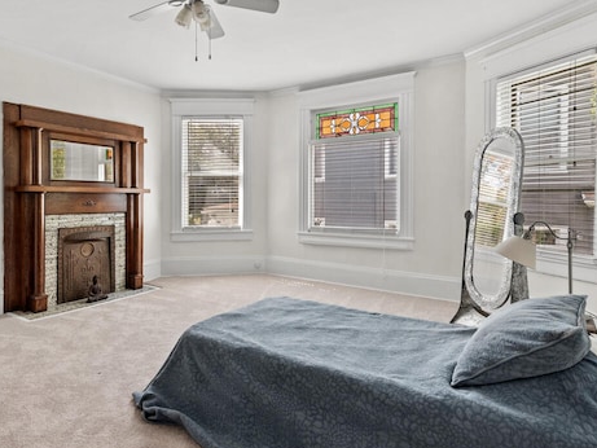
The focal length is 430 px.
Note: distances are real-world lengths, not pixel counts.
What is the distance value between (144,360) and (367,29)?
3159 mm

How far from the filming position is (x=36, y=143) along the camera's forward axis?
3.91 metres

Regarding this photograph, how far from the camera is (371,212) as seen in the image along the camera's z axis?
5.13 metres

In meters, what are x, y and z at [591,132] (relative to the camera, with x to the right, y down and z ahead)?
(2.17, -0.69, 3.40)

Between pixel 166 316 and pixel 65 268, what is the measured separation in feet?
4.28

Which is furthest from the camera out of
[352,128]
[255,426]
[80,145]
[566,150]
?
[352,128]

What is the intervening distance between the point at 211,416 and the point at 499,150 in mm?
3033

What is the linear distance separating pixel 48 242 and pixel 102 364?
1903mm

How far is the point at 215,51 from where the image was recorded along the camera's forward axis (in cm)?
410

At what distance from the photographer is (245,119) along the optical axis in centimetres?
570

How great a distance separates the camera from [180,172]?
18.3ft

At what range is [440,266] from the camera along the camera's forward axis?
15.4 feet

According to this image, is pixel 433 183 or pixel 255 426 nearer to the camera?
pixel 255 426

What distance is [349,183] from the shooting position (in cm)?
527

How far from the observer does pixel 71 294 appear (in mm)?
4368

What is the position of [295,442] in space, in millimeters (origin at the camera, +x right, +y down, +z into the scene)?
(-16, 879, 1799)

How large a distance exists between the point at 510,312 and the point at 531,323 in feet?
0.68

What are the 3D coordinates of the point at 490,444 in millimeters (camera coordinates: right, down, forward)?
(603, 698, 1468)

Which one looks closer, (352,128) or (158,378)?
(158,378)

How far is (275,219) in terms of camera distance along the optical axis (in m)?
5.82

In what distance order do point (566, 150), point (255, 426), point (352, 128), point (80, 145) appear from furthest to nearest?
1. point (352, 128)
2. point (80, 145)
3. point (566, 150)
4. point (255, 426)

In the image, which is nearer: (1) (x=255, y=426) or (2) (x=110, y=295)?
(1) (x=255, y=426)

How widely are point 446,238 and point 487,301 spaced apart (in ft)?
3.91
